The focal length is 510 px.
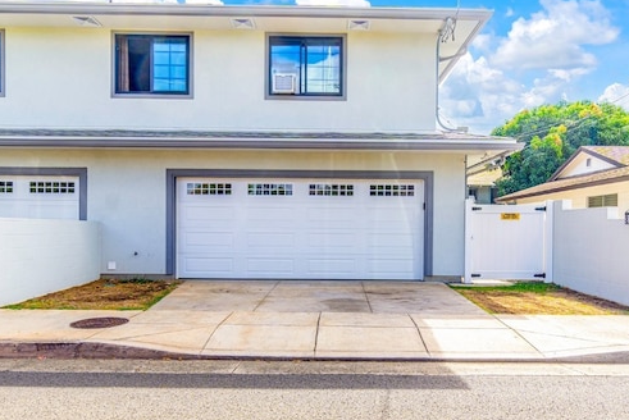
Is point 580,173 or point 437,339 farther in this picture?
point 580,173

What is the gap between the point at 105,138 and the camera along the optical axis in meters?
11.1

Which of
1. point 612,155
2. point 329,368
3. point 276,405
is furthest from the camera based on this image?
point 612,155

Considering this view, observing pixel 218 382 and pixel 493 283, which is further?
pixel 493 283

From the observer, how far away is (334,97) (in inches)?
494

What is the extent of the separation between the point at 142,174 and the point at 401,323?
24.6ft

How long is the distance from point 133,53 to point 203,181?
147 inches

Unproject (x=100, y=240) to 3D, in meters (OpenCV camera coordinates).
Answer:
(-4.95, 0.71, 12.00)

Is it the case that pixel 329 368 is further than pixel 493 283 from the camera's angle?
No

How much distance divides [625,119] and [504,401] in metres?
40.9

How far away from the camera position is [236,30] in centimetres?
1267

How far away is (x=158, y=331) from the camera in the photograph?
6934 mm

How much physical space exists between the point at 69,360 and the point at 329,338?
3.11m

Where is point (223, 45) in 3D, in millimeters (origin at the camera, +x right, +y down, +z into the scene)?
(-2201, -4003, 12700)

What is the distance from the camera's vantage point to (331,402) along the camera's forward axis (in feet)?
14.8

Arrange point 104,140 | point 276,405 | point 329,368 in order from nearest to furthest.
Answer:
point 276,405
point 329,368
point 104,140

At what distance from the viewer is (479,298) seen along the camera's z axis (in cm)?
943

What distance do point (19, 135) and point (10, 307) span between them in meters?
4.81

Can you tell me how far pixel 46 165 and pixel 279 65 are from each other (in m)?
5.94

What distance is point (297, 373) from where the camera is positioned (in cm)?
540

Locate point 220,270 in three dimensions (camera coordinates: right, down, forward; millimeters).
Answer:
(-2195, 1444, 12013)

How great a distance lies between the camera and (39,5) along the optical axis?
1202 centimetres

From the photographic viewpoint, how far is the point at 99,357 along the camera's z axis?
605cm
